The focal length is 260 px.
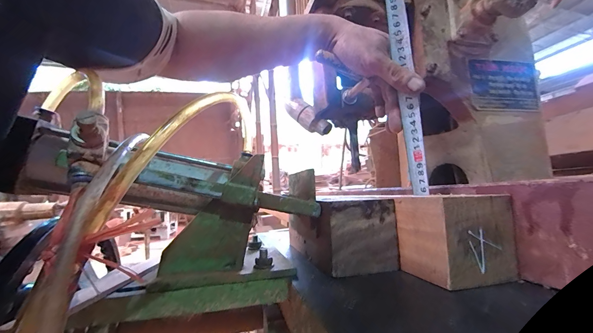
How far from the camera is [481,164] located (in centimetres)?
44.8

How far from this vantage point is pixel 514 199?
0.778 feet

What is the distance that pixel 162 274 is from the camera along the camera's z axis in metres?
0.254

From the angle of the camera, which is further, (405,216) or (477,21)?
(477,21)

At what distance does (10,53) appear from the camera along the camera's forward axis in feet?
0.637

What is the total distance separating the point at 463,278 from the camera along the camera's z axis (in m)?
0.217

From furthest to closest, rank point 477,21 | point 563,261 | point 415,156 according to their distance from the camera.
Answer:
point 477,21
point 415,156
point 563,261

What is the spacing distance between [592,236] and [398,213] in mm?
136

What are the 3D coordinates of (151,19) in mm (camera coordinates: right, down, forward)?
(-152, -154, 276)

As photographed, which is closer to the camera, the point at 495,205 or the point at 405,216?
the point at 495,205

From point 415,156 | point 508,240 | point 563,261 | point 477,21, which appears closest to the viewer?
point 563,261

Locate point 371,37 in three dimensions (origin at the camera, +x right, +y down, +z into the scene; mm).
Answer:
(88, -152, 310)

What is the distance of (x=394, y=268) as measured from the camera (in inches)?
10.78

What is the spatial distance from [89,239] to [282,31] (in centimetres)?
30.5

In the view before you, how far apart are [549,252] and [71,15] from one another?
424mm

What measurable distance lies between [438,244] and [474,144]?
0.318m

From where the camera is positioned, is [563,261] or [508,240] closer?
[563,261]

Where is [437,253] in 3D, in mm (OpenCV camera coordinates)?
(121, 74, 226)

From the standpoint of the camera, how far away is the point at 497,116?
0.463 meters

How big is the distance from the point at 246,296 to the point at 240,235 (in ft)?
0.193

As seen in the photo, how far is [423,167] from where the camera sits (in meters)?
0.309

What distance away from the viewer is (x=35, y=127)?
253 mm

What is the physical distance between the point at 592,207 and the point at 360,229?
171 millimetres
